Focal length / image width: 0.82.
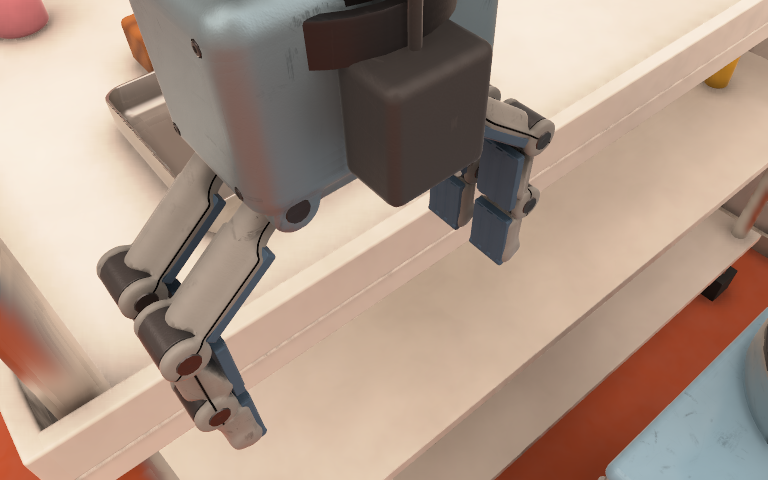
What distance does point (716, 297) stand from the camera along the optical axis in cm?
130.7

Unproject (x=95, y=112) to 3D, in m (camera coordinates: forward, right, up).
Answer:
(0.498, -0.227, 0.100)

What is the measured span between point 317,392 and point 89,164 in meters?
0.331

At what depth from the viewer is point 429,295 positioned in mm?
742

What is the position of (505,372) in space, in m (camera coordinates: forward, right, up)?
(0.672, 0.129, -0.141)

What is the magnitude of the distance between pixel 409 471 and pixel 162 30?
0.879m

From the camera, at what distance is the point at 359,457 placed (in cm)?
61.6

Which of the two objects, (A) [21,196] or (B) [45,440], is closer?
(B) [45,440]

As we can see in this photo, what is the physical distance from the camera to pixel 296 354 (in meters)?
0.367

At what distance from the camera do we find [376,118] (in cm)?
14.1

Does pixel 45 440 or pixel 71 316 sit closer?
pixel 45 440

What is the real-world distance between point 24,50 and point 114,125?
157 millimetres

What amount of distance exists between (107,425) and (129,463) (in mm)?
40

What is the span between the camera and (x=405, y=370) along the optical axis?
678mm

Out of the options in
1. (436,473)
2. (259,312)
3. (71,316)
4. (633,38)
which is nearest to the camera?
(259,312)

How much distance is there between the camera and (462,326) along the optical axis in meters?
0.712

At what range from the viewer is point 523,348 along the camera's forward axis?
690 millimetres

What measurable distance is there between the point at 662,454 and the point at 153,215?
1.473 feet

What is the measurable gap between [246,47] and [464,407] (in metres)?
0.572

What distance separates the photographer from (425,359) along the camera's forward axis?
686 millimetres

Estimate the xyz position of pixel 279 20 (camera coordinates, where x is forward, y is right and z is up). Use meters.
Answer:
(0.129, -0.021, 0.045)

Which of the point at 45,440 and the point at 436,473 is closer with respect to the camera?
the point at 45,440

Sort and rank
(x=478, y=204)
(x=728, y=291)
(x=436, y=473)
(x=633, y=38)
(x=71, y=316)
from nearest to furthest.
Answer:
(x=478, y=204)
(x=71, y=316)
(x=633, y=38)
(x=436, y=473)
(x=728, y=291)
